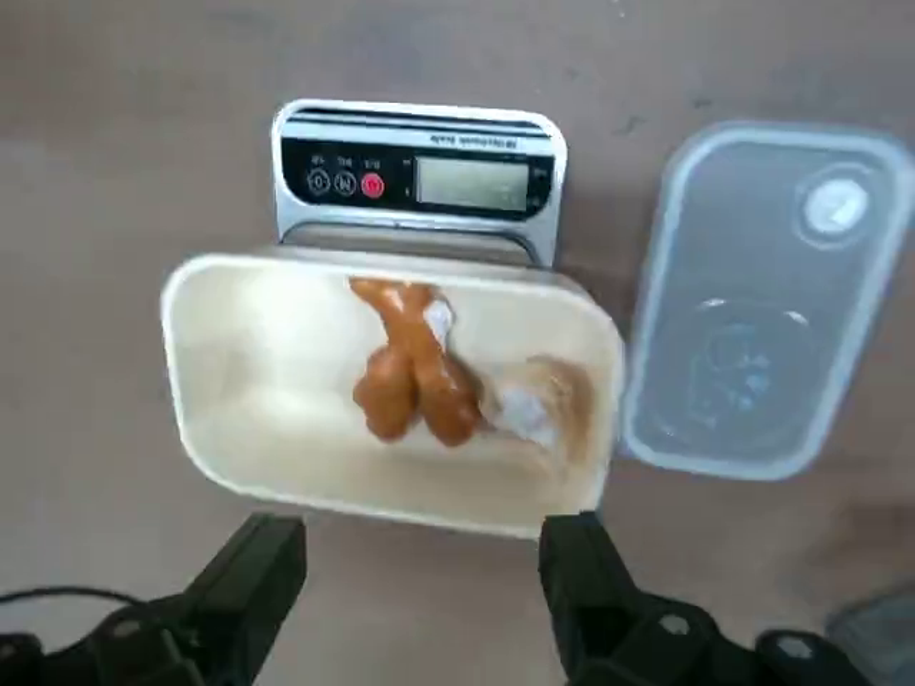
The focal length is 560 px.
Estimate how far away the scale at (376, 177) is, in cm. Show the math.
Real size ≈ 14.7 cm
Opposite edges: (273, 166), (561, 191)
Size in the image = √((561 - 273)² + (191 - 166)²) = 289 px
Distance from the camera = focal length · real size / size in the image = 560 · 14.7 / 289 = 28.5 cm
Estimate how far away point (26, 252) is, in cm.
34.5
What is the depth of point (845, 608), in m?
0.354
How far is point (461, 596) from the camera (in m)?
0.399
